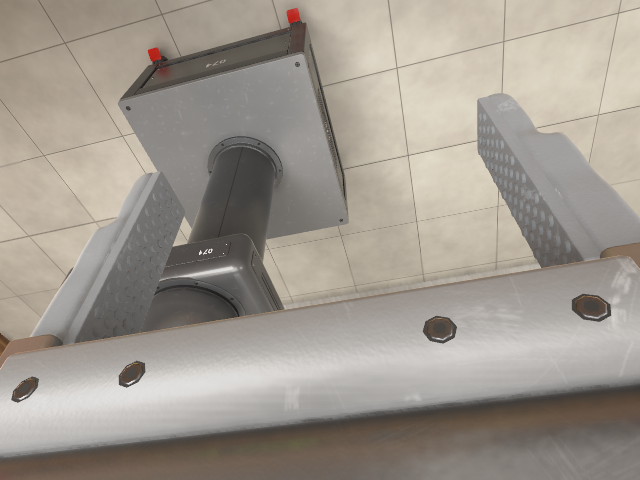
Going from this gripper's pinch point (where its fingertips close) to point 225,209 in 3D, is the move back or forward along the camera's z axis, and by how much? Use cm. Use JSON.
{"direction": "forward", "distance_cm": 71.6}

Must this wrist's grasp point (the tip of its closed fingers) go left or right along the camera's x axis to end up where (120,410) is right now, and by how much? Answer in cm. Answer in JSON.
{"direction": "left", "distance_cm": 3.0}

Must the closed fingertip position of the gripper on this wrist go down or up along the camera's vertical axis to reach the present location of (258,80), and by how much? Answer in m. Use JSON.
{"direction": "up", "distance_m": 0.335}

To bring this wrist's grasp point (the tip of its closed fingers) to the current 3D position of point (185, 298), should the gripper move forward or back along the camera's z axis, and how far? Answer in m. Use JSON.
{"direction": "forward", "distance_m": 0.483}

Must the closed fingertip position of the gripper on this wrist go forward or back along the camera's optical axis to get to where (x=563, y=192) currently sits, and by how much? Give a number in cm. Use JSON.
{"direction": "back", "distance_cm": 5.8}

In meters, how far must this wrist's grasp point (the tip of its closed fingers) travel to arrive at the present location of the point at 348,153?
1.312

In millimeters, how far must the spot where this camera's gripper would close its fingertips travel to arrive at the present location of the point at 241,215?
734

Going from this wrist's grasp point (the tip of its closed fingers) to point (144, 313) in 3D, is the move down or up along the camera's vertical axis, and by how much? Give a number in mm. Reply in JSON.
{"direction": "down", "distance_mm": 51}

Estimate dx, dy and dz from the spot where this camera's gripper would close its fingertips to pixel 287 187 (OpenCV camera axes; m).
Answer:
(-0.088, -0.116, 1.012)

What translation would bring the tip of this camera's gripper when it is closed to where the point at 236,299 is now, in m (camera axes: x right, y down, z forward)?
(-0.132, 0.124, 0.526)

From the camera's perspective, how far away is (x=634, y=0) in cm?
112.6

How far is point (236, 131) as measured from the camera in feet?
3.451

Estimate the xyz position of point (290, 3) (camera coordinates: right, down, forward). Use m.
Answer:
(-0.079, -0.631, 1.131)

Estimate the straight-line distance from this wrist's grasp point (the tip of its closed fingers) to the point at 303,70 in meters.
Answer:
0.875

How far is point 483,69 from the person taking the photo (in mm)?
1246

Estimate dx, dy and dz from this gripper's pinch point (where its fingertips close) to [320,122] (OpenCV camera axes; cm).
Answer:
(0.2, -25.9, 88.4)

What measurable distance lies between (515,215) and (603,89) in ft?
4.884

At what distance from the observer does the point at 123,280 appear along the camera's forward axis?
120 mm

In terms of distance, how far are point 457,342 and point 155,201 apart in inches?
4.65

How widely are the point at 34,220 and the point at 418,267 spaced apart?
1536mm
